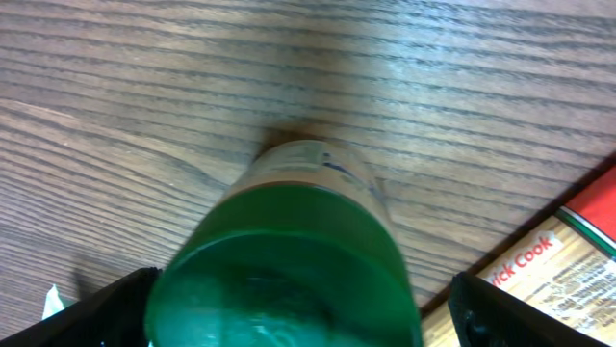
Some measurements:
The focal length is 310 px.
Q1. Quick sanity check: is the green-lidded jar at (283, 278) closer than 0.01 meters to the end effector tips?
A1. Nope.

